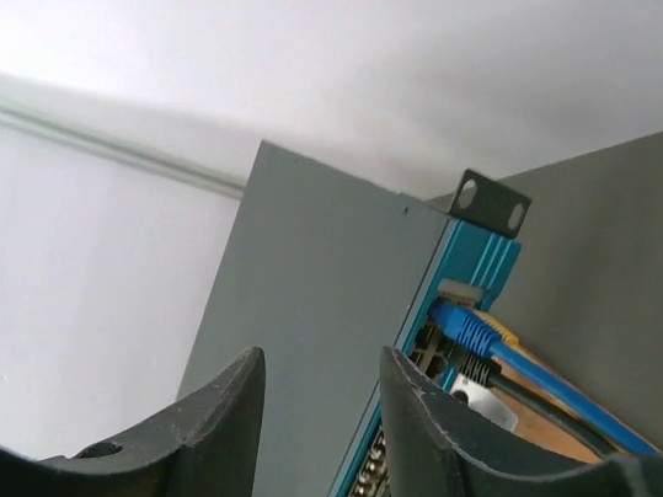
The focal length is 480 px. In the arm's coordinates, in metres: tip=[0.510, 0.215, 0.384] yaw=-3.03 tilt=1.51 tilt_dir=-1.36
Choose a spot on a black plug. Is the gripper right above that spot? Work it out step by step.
Black plug: pixel (471, 367)
Going straight down, the gripper lands at: (516, 405)
Offset right in the picture ≈ -0.014 m
Offset up in the picture ≈ 0.020 m
Picture right, in the arm's axes = (cos(yaw), sin(yaw)) = (cos(-3.03), sin(-3.03)) = (-0.994, -0.111)
Picture up, in the arm's axes = (-sin(yaw), cos(yaw)) = (0.111, -0.994)
Move = offset right · picture right + offset up · picture up = -0.014 · (-0.994, -0.111) + 0.020 · (0.111, -0.994) = (0.016, -0.018) m
New position = tip + move = (0.510, 0.215) + (0.016, -0.018) = (0.526, 0.197) m
Distance to move = √(0.016² + (-0.018)²) = 0.024 m
Lined up (within 0.02 m)? 0.024 ≥ 0.02, so no
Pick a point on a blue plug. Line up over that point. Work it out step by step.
Blue plug: pixel (461, 325)
Going straight down, the gripper lands at: (516, 405)
Offset right in the picture ≈ -0.005 m
Offset up in the picture ≈ 0.033 m
Picture right, in the arm's axes = (cos(yaw), sin(yaw)) = (cos(-3.03), sin(-3.03)) = (-0.994, -0.111)
Picture up, in the arm's axes = (-sin(yaw), cos(yaw)) = (0.111, -0.994)
Move = offset right · picture right + offset up · picture up = -0.005 · (-0.994, -0.111) + 0.033 · (0.111, -0.994) = (0.009, -0.032) m
New position = tip + move = (0.510, 0.215) + (0.009, -0.032) = (0.519, 0.183) m
Distance to move = √(0.009² + (-0.032)²) = 0.033 m
Lined up before moving (within 0.02 m)? 0.033 ≥ 0.02, so no
